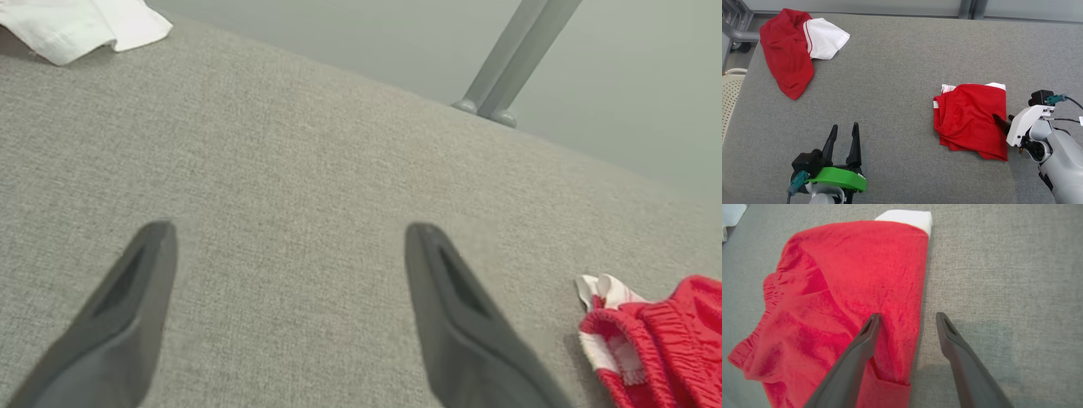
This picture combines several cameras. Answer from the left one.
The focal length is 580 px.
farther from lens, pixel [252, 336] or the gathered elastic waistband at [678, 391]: the gathered elastic waistband at [678, 391]
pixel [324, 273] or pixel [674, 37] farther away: pixel [674, 37]
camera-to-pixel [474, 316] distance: 9.1cm
